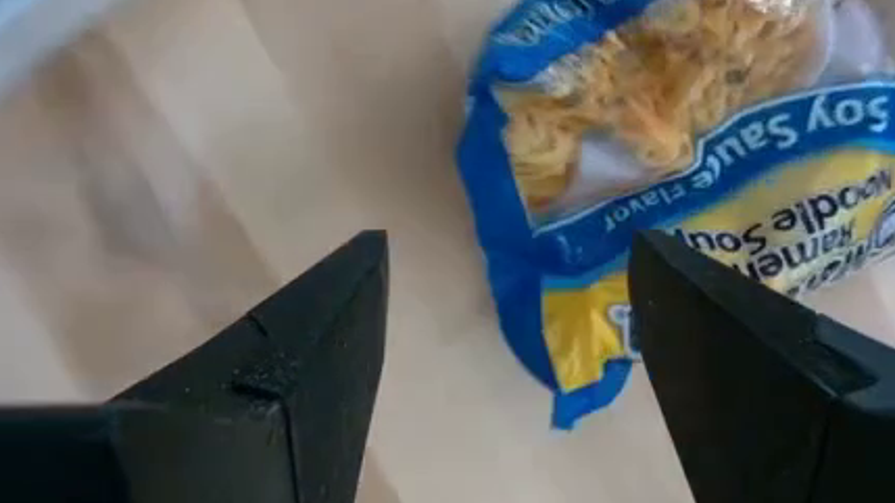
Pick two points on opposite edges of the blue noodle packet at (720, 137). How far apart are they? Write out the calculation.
Actual size ≈ 12.4 cm
Opposite edges: (479, 241), (891, 64)
Size in pixels = sqrt((891 - 479)^2 + (241 - 64)^2) = 448 px
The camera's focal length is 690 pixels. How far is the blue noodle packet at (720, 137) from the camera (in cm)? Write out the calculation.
Depth = focal length * actual size / size in pixels = 690 * 12.4 / 448 = 19.1 cm
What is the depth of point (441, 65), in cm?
19.4
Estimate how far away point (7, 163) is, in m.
0.177
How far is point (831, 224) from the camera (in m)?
0.177
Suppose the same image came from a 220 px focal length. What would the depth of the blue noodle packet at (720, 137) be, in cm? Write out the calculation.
Depth = focal length * actual size / size in pixels = 220 * 12.4 / 448 = 6.1 cm
